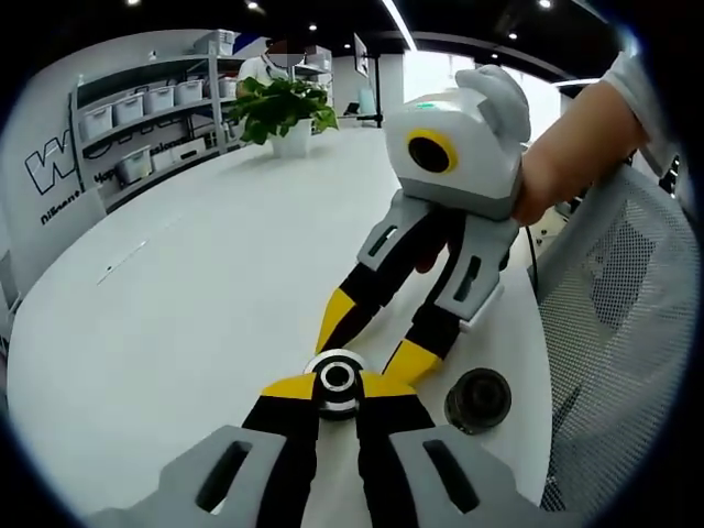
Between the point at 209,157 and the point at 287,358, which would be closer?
the point at 287,358

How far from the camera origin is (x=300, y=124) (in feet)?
2.105

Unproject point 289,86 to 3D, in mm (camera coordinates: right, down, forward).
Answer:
(-174, -567, 557)

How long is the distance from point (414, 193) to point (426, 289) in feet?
0.312

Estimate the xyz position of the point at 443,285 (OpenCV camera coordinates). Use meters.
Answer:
(0.053, 0.010, 0.118)

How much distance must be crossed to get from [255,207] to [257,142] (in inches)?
16.60

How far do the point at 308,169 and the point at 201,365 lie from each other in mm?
505

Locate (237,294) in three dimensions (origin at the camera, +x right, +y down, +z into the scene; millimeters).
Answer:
(-102, 26, 202)

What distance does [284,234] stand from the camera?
0.286 metres

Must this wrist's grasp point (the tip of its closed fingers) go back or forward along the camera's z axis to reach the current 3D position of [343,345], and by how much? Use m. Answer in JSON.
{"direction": "forward", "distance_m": 0.044}

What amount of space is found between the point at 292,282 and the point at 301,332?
0.061 m

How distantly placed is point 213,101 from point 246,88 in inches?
68.91

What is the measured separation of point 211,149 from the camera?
1.883 m

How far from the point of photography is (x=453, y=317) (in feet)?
0.357

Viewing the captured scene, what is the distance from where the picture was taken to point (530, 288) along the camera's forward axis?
0.193m

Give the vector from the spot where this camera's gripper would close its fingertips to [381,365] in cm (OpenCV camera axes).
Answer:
(2.1, 0.8, 3.0)

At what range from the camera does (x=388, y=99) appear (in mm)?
4165

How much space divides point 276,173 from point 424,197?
490 millimetres

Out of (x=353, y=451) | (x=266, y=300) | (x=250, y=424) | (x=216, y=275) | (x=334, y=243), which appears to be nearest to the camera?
(x=250, y=424)

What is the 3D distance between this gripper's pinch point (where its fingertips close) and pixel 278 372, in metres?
0.057

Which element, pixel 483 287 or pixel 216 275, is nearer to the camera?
pixel 483 287

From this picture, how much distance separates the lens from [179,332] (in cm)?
16.3

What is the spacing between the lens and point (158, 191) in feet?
1.930

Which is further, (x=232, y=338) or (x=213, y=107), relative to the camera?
(x=213, y=107)

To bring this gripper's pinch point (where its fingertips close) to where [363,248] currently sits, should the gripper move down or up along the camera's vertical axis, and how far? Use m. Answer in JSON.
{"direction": "up", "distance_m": 0.071}

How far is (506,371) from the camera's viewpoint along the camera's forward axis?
12.9cm

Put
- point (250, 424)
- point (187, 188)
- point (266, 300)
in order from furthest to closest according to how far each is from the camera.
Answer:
point (187, 188) → point (266, 300) → point (250, 424)
